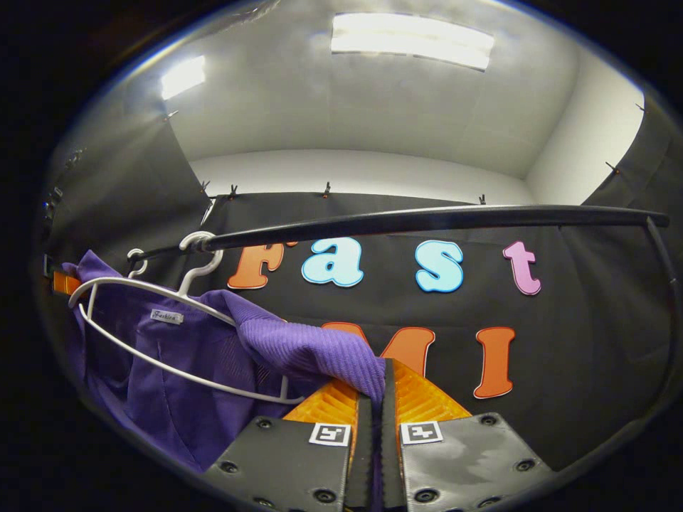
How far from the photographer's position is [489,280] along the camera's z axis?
0.74m

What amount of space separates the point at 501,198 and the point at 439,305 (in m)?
1.66

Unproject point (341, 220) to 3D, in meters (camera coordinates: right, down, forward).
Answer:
(0.000, -0.033, 0.180)

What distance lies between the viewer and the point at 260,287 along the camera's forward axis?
0.78m

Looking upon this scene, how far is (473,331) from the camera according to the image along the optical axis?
63.2 centimetres

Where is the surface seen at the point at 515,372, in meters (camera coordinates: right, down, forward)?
(0.583, 0.467, 0.516)

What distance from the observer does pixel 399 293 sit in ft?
2.41

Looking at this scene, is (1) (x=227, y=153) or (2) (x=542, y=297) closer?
(2) (x=542, y=297)

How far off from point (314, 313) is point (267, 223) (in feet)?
1.58

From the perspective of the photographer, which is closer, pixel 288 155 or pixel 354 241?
pixel 354 241

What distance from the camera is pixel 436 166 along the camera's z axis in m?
1.85

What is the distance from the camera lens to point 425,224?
0.16 meters

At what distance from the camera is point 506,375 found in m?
0.52

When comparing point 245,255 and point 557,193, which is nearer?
point 245,255

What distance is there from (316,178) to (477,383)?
176.3cm

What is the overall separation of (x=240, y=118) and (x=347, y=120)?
3.308 feet

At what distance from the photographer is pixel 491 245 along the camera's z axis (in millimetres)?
844

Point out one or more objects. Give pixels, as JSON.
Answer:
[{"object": "hanger", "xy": [157, 364]}, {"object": "upright post", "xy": [673, 291]}]
